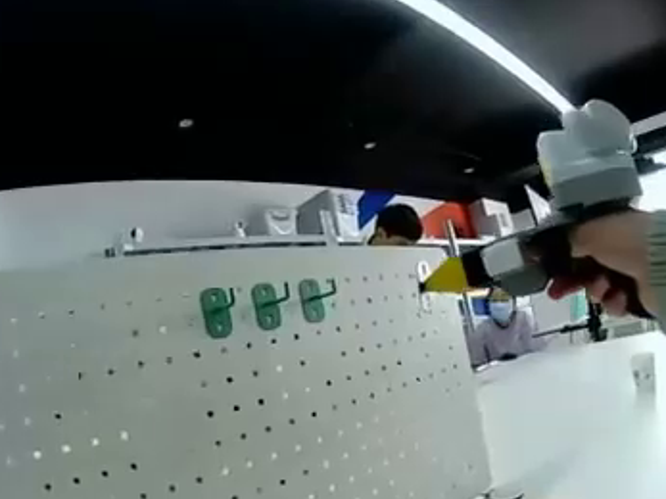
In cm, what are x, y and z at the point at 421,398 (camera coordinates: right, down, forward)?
(10.5, 17.6, 45.4)

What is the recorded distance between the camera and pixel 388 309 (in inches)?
18.35

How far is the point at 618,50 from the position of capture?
262.7 cm

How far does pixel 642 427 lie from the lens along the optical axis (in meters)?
0.509

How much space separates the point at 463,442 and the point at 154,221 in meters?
2.781

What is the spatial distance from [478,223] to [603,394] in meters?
4.217

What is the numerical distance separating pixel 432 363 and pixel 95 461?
0.397 m

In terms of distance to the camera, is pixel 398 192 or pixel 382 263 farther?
pixel 398 192

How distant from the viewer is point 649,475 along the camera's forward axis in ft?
1.138

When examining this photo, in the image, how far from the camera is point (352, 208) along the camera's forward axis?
352.0cm

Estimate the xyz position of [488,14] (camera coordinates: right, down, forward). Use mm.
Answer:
(984, -1682, 2328)

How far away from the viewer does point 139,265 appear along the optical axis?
0.315 meters

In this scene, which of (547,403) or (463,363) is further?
(547,403)

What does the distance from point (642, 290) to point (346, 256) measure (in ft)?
1.012

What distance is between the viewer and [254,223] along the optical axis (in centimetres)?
310.4

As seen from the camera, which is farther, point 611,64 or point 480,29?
point 611,64

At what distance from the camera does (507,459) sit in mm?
590
